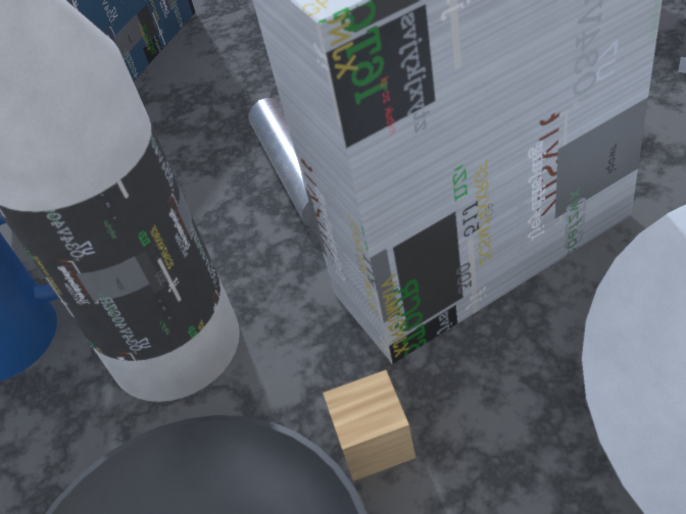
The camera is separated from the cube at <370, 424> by 0.382 m.
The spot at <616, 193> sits 0.456 m from the camera.
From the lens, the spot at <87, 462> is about 0.433 m away.
